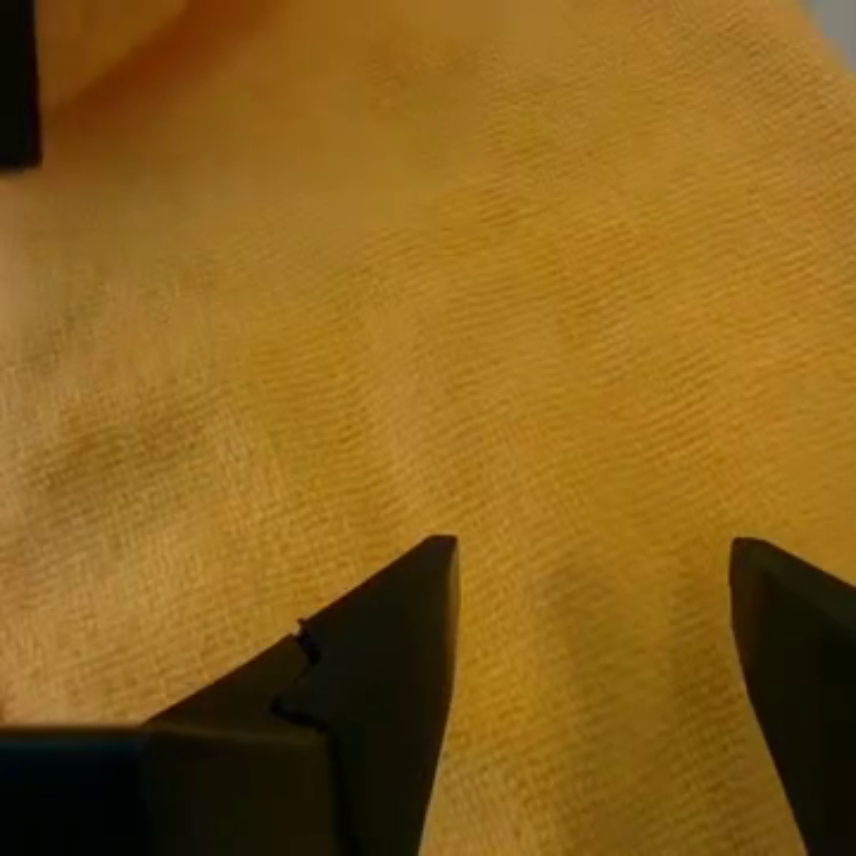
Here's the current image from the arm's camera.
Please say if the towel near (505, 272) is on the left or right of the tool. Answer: left
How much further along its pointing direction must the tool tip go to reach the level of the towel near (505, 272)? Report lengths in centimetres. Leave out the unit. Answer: 4.1
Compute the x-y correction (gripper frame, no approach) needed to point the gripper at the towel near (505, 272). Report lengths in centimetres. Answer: left 1.4 / up 3.6
